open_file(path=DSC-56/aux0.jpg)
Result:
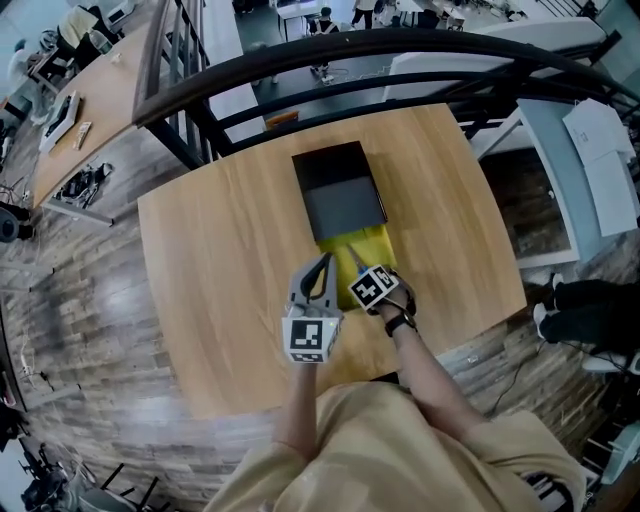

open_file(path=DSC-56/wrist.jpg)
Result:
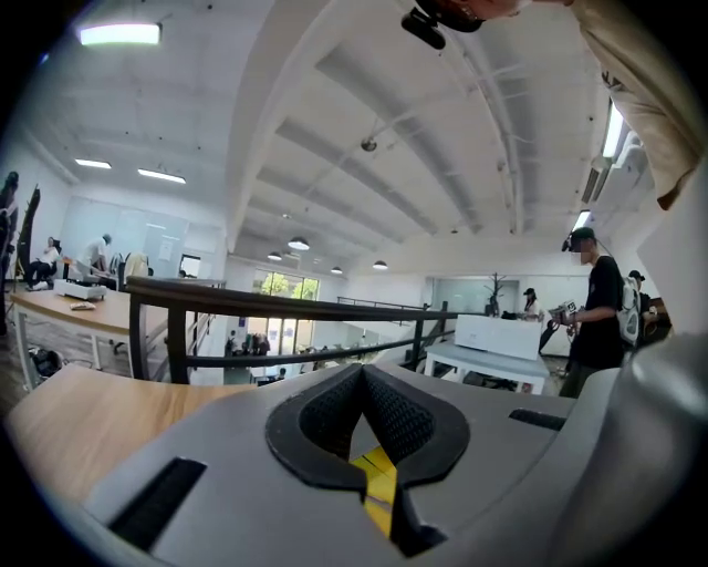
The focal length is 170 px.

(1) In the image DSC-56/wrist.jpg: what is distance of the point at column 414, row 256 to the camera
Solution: Roughly 5.9 meters.
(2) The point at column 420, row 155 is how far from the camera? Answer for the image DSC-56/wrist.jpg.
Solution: Somewhere near 2.3 meters.
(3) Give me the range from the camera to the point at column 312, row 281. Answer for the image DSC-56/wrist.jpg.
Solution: 6.5 meters from the camera.
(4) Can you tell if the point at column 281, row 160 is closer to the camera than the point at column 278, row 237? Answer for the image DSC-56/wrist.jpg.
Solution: Yes.
